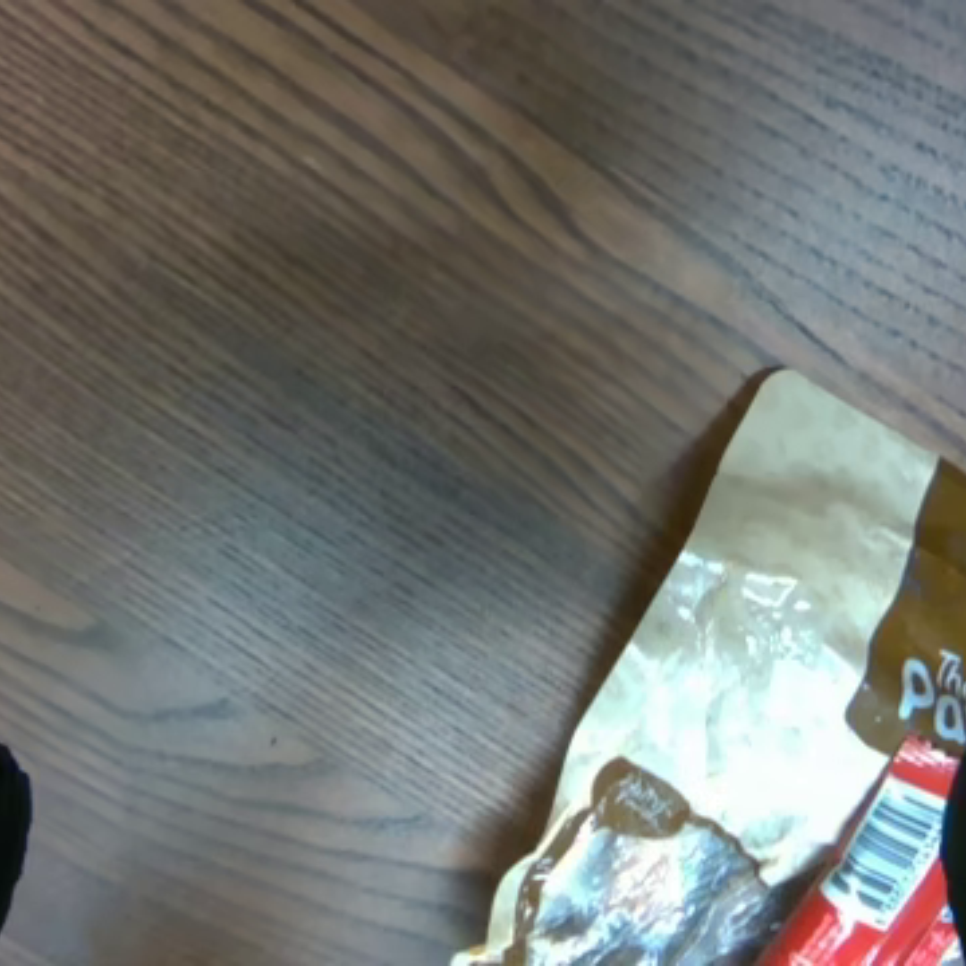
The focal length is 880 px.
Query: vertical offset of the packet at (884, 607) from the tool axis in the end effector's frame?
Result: 3.3 centimetres down
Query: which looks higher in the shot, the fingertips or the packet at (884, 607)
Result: the packet at (884, 607)
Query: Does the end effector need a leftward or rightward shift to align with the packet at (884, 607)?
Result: right
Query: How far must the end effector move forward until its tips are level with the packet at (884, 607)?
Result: 8.5 centimetres
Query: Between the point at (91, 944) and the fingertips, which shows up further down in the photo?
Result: the point at (91, 944)
